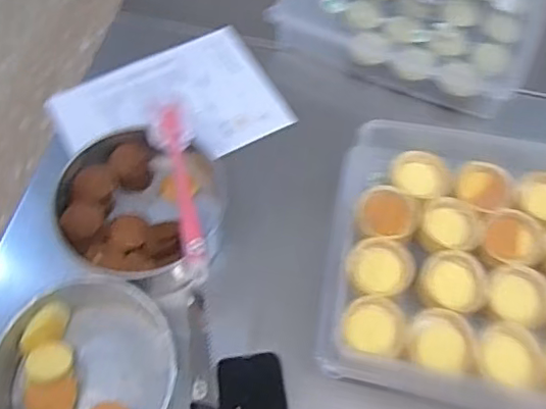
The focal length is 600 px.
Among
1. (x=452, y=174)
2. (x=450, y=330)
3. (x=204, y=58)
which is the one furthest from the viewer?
(x=204, y=58)

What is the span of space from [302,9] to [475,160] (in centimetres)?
32.9

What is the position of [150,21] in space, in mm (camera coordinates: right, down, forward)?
(-196, -294, 948)

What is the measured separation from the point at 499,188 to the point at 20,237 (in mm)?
588

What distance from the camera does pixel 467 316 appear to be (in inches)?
24.95

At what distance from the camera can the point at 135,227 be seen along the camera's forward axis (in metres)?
0.738

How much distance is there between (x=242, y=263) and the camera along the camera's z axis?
744 millimetres

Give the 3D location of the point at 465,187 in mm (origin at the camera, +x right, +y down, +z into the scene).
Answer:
(226, -22, 706)

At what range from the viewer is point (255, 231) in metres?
0.756

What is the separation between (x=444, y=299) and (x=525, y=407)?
0.407ft

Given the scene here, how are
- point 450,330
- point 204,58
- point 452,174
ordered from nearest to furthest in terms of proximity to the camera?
point 450,330 → point 452,174 → point 204,58

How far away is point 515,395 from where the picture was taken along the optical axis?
60.0 centimetres

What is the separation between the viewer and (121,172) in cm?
77.0

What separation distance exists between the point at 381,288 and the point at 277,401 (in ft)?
0.540

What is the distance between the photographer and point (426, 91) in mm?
877

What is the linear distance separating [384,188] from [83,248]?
364 millimetres

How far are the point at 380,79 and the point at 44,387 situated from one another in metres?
0.604

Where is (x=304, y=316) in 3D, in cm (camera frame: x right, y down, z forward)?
(3.6, 12.7, 69.7)

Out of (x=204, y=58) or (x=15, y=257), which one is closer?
(x=15, y=257)

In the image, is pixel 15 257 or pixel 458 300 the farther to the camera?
pixel 15 257

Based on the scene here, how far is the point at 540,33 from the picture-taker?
2.817 feet

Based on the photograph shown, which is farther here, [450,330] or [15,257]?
[15,257]

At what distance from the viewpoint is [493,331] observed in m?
0.614
